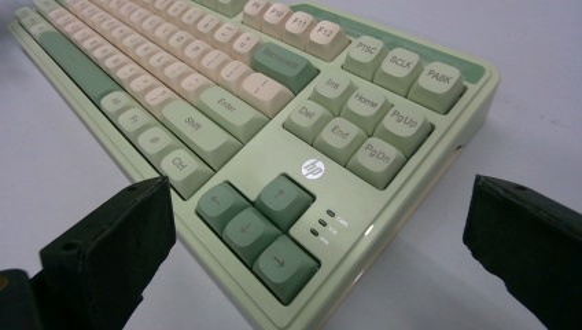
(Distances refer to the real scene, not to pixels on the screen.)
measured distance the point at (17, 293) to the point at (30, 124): 22.8 centimeters.
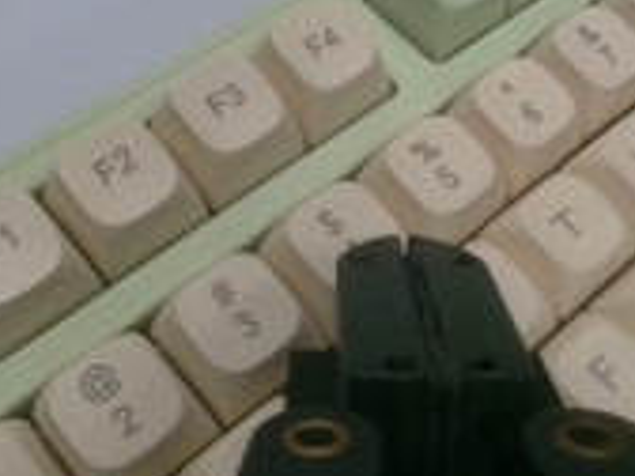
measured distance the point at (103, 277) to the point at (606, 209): 7.5 centimeters.
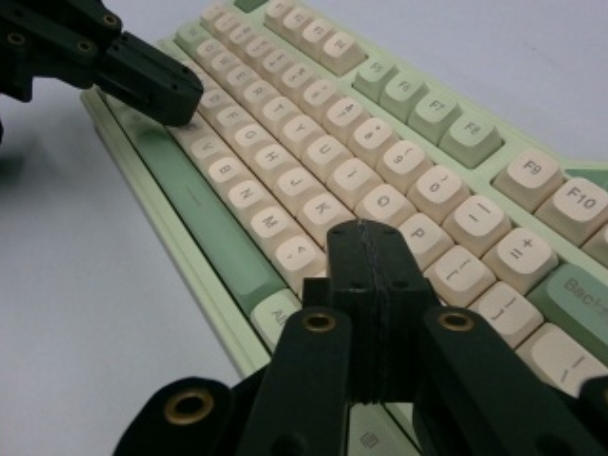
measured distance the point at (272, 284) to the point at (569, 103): 17.9 centimeters.
